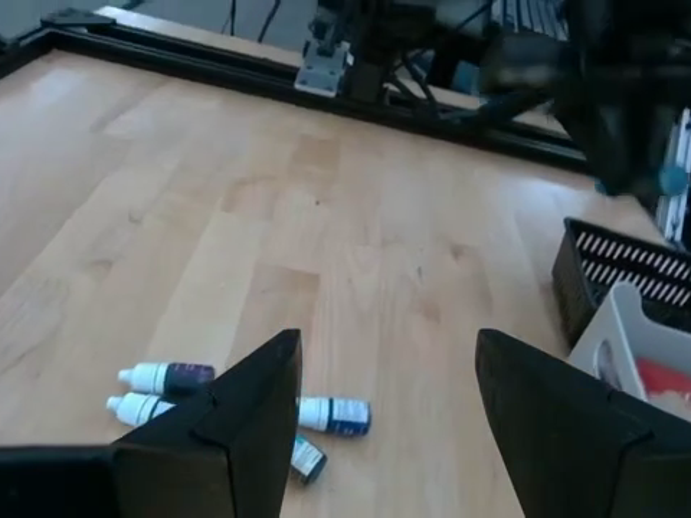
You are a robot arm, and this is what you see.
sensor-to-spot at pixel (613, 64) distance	28.3 centimeters
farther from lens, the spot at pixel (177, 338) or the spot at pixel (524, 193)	The spot at pixel (524, 193)
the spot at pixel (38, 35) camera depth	51.1 centimeters
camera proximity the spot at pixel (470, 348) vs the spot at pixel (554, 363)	The spot at pixel (554, 363)
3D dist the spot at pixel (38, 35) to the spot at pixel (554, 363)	62.8 centimeters
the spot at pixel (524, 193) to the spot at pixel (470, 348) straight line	26.1 centimeters
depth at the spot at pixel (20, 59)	48.4 centimeters
